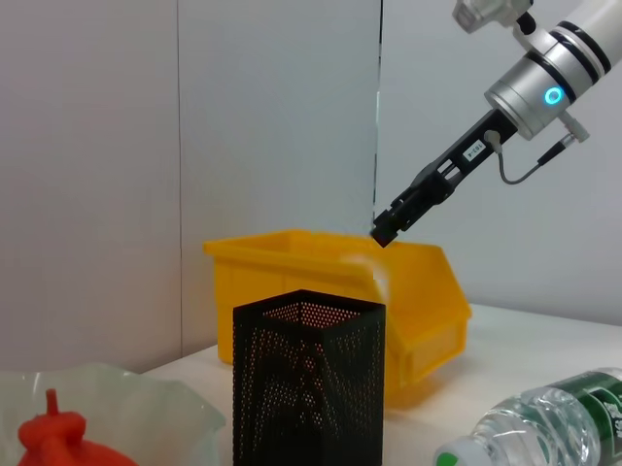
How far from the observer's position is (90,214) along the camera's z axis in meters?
0.508

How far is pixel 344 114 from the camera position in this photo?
821mm

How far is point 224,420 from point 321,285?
0.170m

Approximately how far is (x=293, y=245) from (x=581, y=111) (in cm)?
41.1

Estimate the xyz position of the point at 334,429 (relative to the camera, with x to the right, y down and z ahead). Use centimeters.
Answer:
(1.8, 11.4, 34.9)

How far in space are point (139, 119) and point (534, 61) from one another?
337 millimetres

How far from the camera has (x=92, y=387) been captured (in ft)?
1.299

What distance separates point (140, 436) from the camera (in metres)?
0.375

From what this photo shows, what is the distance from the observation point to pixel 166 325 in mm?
595

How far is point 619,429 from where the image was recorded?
1.195ft

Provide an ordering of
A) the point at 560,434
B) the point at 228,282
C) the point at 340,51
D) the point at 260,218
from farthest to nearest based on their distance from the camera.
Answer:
1. the point at 340,51
2. the point at 260,218
3. the point at 228,282
4. the point at 560,434

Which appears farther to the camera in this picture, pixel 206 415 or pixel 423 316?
pixel 423 316

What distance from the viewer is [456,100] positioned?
32.66 inches

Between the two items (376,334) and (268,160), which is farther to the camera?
(268,160)

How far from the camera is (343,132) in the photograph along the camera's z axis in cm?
82.3

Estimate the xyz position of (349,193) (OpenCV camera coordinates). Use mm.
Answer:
(65, -60, 854)

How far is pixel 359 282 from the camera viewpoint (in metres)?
0.466

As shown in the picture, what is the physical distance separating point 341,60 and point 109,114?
1.258ft

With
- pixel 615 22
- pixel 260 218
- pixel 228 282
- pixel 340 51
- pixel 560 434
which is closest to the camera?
pixel 560 434

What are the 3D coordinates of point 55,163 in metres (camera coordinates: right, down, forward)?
(-0.199, -0.057, 0.477)

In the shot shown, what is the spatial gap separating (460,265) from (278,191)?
0.307 meters

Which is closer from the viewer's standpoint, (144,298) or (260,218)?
(144,298)

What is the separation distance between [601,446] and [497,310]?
0.467m
